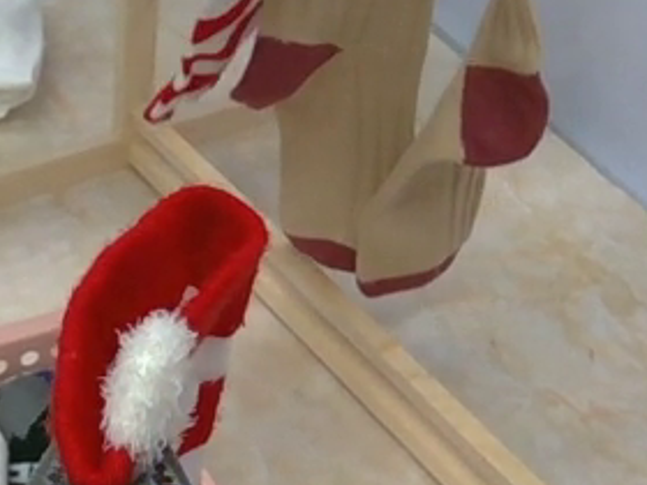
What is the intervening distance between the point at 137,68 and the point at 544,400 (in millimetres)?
308

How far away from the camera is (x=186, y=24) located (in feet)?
2.68

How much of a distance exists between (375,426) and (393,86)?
7.18 inches

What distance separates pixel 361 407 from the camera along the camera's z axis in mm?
540

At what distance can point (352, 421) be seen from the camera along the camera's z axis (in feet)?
1.74

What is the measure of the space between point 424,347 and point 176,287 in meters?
0.45

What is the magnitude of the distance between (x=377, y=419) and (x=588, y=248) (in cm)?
22.2

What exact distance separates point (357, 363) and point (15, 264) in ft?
0.68

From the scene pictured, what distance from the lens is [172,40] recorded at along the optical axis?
2.611ft

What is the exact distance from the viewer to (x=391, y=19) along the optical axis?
42.9 centimetres

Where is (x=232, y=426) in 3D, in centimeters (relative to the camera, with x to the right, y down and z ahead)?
(-4.8, 9.5, 51.3)

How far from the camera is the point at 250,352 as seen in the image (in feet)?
1.82

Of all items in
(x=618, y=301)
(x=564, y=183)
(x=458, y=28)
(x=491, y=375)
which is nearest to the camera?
(x=491, y=375)

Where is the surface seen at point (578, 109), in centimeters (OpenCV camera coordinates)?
(18.6, -9.8, 80.1)

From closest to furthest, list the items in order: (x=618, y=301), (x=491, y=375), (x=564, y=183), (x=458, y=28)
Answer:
(x=491, y=375)
(x=618, y=301)
(x=564, y=183)
(x=458, y=28)

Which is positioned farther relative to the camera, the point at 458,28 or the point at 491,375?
the point at 458,28

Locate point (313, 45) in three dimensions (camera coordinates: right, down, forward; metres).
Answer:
(-0.006, -0.081, 0.426)

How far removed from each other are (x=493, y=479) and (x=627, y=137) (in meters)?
0.37

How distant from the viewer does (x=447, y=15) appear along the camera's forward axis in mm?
899

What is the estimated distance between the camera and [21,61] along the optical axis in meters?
0.66

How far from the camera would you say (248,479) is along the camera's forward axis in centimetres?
49.0

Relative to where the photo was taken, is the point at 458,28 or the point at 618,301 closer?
the point at 618,301

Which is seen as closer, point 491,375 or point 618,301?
point 491,375
